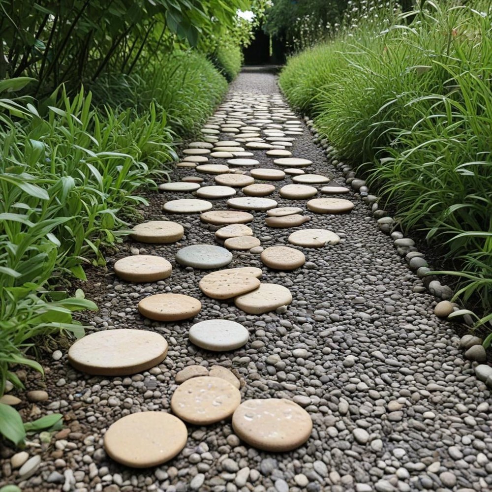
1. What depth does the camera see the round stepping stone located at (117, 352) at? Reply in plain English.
The round stepping stone located at (117, 352) sits about 6.9 feet away.
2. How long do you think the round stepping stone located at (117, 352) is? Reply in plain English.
Estimated 1.0 feet.
